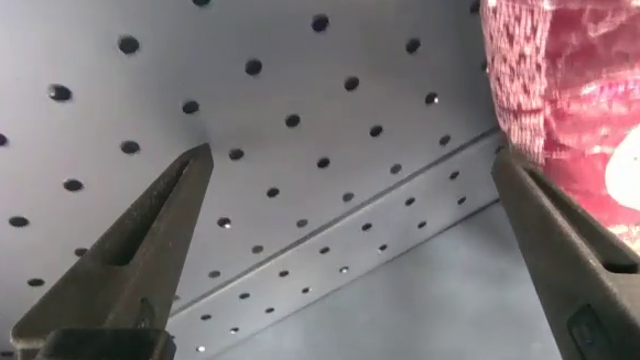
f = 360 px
Operator: What depth would a depth sensor at the camera report for point (x=575, y=344) in m?
Robot: About 0.085 m
Operator: Tell me if point (x=527, y=356) is nearer to the camera than 0.27 m.
Robot: Yep
Operator: what depth is point (x=190, y=351) at
(Unit: m)
Robot: About 0.216 m
Operator: Not the pixel distance, the real one: how far is point (x=38, y=283) from point (x=575, y=344) in m?
Robot: About 0.192 m
Operator: Report the depth value at point (x=611, y=326). (Unit: m)
Robot: About 0.074 m
Operator: Determine whether point (x=638, y=285) is positioned farther from the camera than point (x=38, y=283).
Robot: Nope
Operator: Please report the distance between the lens and point (x=541, y=217). (Unit: m)
Robot: About 0.099 m
